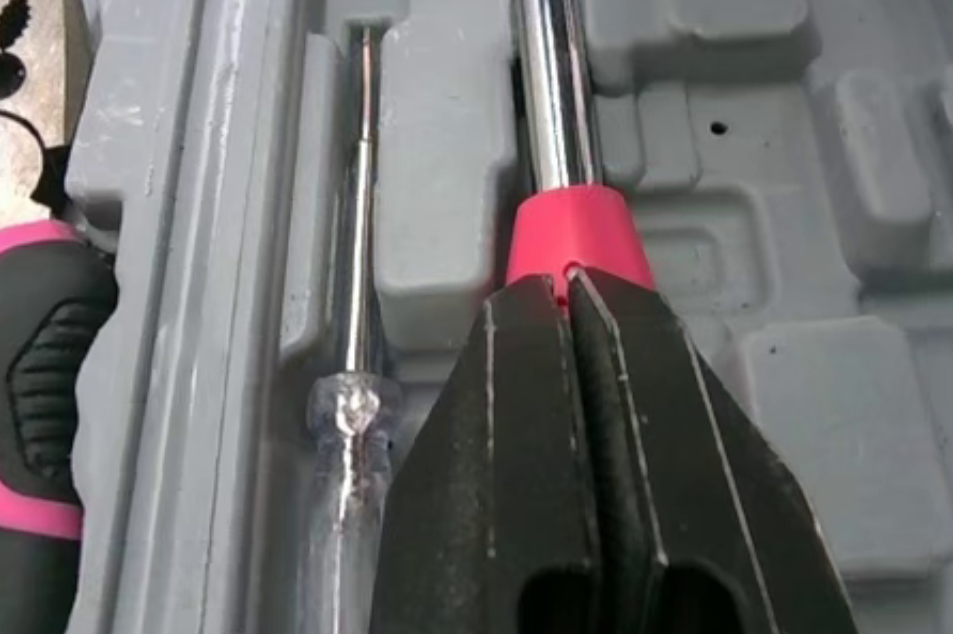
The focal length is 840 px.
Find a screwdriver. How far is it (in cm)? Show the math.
Pixel: (353, 406)
Opposite edges: (309, 416), (394, 426)
Size in the image = √((394 − 309)² + (426 − 416)²) = 86 px
True size ≈ 1.1 cm
Distance from the camera = focal length × true size ÷ size in the image = 840 × 1.1 ÷ 86 = 10.7 cm
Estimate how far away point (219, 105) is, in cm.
11.8
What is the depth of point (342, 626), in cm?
9.7
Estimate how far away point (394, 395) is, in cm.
10.9
